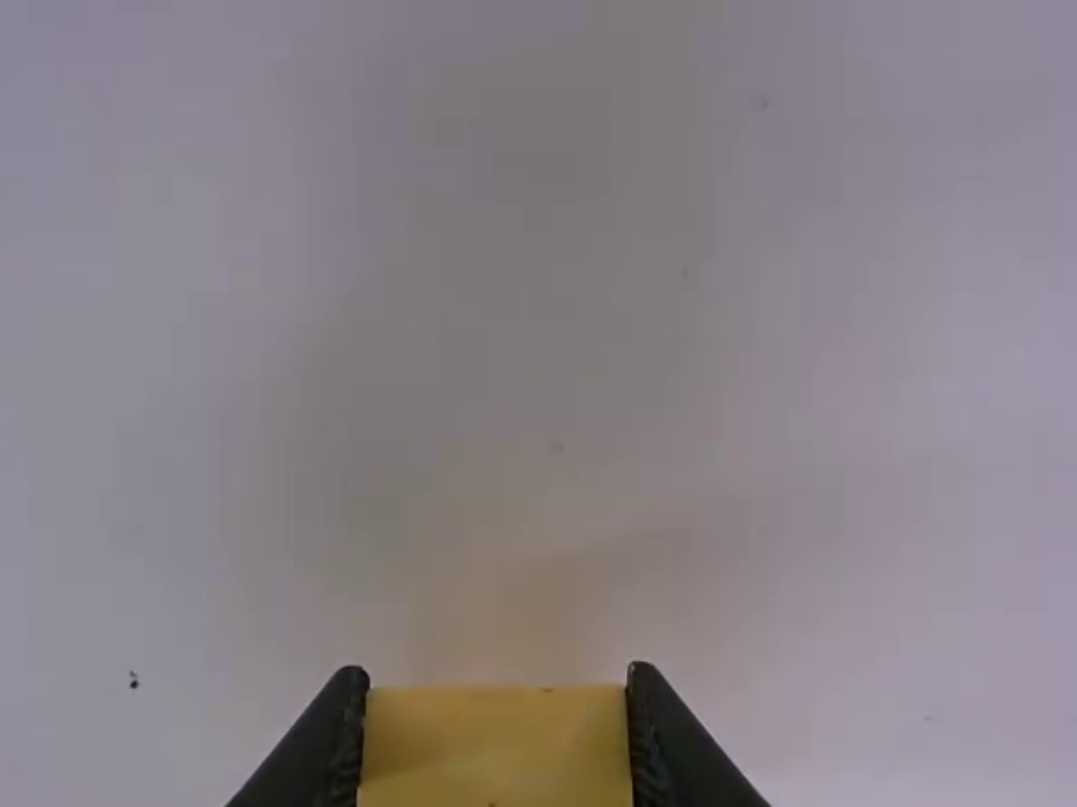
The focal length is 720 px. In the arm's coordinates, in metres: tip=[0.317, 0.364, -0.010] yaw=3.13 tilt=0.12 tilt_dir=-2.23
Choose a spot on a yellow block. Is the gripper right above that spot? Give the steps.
Yellow block: pixel (494, 784)
Going straight down, the gripper lands at: (501, 707)
Error right in the picture ≈ -0.002 m
Error up in the picture ≈ 0.002 m
Picture right, in the arm's axes = (cos(yaw), sin(yaw)) = (cos(3.13), sin(3.13)) = (-1.000, 0.012)
Picture up, in the arm's axes = (-sin(yaw), cos(yaw)) = (-0.012, -1.000)
Move = error right × picture right + error up × picture up = -0.002 × (-1.000, 0.012) + 0.002 × (-0.012, -1.000) = (0.002, -0.002) m
Target = tip + move = (0.317, 0.364) + (0.002, -0.002) = (0.319, 0.362) m
Distance to move = √(0.002² + (-0.002)²) = 0.003 m
Lined up (within 0.02 m)? 0.003 < 0.02, so yes
